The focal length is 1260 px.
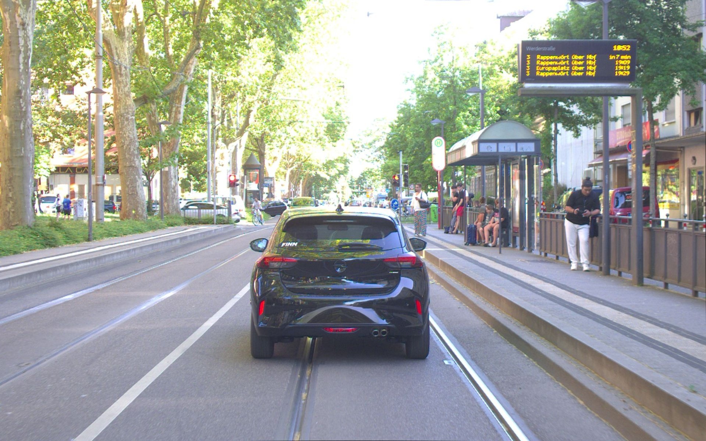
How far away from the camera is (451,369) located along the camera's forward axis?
1153cm

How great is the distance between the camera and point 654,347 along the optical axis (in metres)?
10.2

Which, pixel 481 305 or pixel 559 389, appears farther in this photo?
pixel 481 305

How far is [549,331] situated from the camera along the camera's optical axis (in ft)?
40.9

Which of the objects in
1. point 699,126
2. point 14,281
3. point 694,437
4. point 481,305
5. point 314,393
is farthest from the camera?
point 699,126

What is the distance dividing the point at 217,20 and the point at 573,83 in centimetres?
4379

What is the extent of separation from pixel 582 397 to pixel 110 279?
1572 centimetres

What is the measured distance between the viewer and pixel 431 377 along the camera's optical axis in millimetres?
10947

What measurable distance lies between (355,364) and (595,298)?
185 inches

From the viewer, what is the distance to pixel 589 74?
58.1 ft

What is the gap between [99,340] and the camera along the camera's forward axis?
542 inches

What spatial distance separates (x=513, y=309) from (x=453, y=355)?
298 centimetres

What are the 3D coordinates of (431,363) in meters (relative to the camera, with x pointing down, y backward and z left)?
(1.33, -11.46, -0.74)

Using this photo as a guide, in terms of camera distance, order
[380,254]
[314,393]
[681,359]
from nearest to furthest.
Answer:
[681,359] < [314,393] < [380,254]

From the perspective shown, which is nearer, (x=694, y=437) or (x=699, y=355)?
(x=694, y=437)

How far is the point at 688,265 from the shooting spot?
54.2 ft

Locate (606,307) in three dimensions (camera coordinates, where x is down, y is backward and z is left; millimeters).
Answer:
(1016, -14087, -2862)

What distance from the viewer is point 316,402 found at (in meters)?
9.58

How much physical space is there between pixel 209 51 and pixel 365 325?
165 ft

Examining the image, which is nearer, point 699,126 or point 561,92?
point 561,92

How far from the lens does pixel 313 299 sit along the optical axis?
36.6ft

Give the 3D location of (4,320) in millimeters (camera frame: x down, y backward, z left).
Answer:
(1326, -16054, 4416)

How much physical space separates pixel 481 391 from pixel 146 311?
27.4 ft
